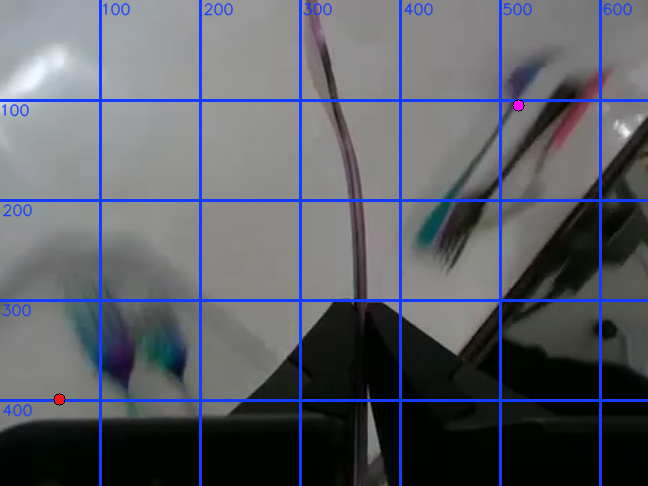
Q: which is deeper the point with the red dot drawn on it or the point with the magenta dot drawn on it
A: Probably the point with the magenta dot drawn on it.
